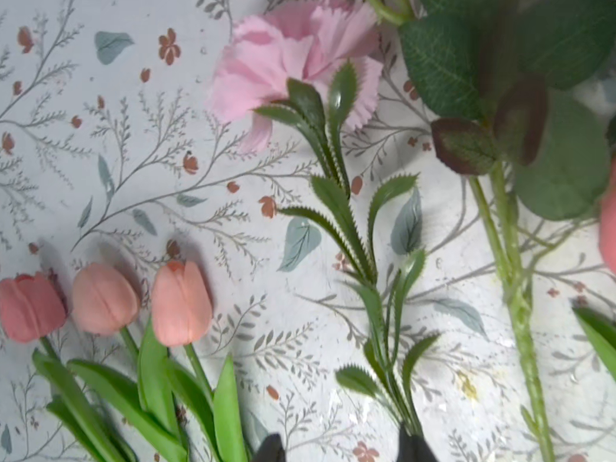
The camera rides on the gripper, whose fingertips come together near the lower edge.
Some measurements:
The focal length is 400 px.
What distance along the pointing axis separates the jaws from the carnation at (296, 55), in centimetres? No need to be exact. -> Looks like 9 centimetres.
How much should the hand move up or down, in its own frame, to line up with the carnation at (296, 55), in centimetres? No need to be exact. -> It's 8 centimetres up.
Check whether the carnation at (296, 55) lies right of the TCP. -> no
